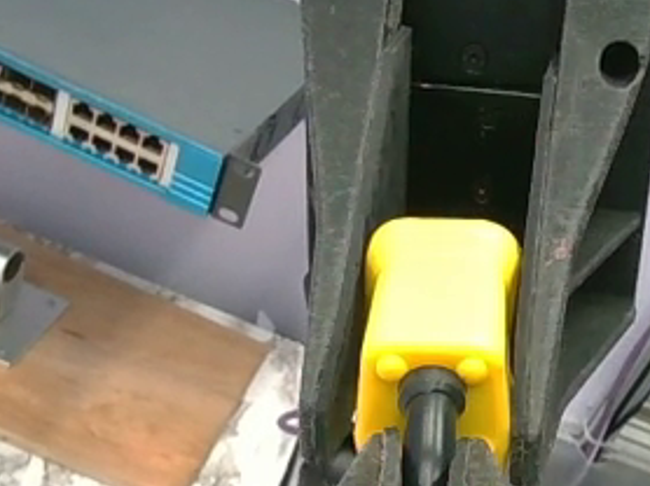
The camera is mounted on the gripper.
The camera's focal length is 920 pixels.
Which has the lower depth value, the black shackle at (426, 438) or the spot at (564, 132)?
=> the black shackle at (426, 438)
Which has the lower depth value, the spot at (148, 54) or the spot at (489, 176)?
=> the spot at (489, 176)
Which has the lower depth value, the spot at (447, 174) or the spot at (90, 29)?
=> the spot at (447, 174)
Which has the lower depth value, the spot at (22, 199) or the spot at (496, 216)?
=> the spot at (496, 216)
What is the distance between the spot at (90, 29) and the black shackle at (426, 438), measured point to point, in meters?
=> 0.521 m
